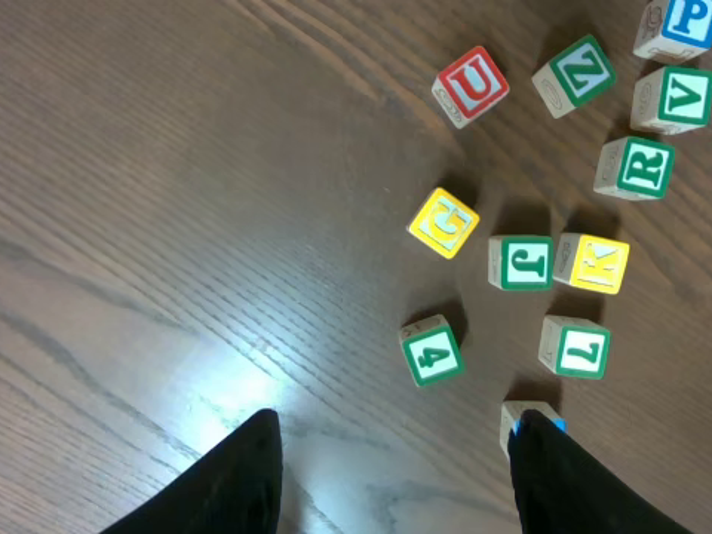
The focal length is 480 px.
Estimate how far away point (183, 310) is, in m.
0.30
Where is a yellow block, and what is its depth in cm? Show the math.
Pixel: (444, 223)
Edges: (422, 208), (466, 239)
Span in pixels = √((466 - 422)² + (239 - 208)²) = 54 px
True span ≈ 3.0 cm
Distance from the camera = focal length · true span / span in pixels = 480 · 3.0 / 54 = 26.7 cm
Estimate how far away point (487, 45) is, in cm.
28.8
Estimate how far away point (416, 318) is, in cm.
30.4
